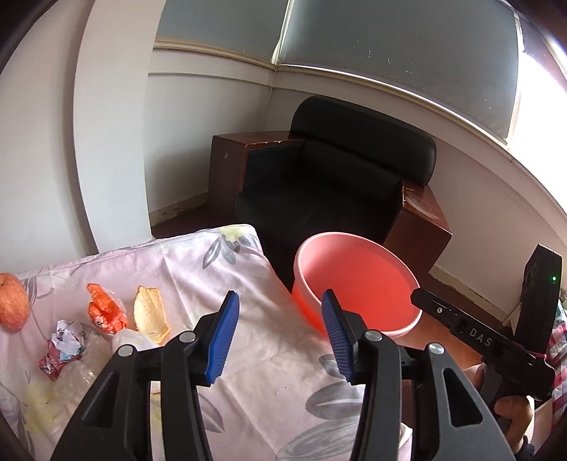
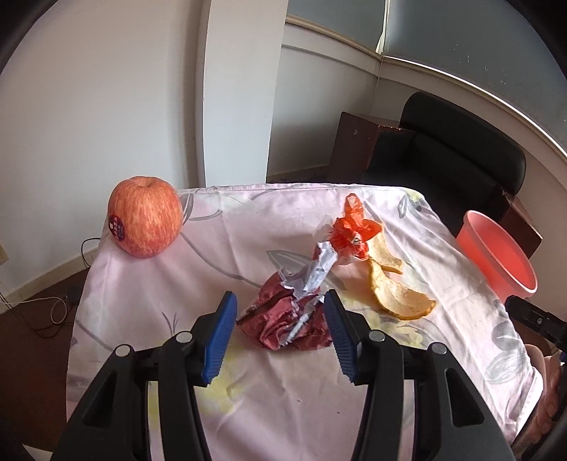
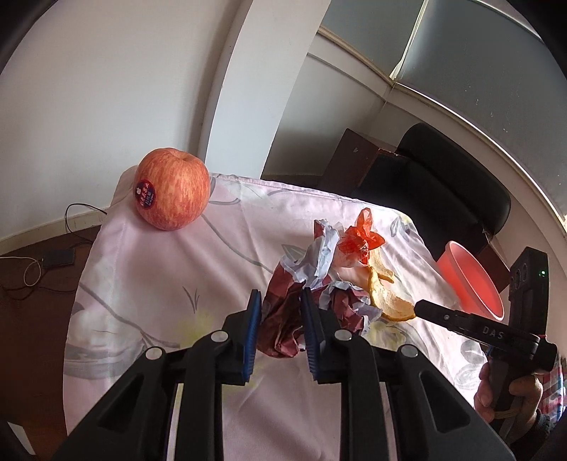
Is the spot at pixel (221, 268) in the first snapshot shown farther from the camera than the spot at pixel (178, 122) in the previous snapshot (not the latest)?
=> no
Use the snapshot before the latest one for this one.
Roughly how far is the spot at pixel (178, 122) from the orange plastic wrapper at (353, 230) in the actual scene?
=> 74.4 cm
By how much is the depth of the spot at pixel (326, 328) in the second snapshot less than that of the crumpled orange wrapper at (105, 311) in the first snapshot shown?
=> 2.4 cm
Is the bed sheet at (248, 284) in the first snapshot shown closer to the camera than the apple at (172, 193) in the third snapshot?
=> no
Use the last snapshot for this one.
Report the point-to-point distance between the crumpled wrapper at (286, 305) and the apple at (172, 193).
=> 13.2 cm
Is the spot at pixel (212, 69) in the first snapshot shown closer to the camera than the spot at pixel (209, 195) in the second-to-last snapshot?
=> no
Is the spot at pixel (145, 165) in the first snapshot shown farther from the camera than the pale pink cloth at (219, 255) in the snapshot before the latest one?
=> yes
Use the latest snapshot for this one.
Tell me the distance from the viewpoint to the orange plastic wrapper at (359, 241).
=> 21.7 cm
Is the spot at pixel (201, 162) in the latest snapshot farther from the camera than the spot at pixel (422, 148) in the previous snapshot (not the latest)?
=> no
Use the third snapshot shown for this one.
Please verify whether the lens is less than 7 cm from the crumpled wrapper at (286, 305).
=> no
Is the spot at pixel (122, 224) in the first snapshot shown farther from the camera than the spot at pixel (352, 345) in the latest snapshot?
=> yes
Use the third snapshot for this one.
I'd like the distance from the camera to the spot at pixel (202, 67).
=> 52.7 cm
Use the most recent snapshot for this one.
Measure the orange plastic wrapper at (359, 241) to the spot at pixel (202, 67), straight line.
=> 74.8 cm
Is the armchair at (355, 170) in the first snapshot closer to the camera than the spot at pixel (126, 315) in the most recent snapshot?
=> no
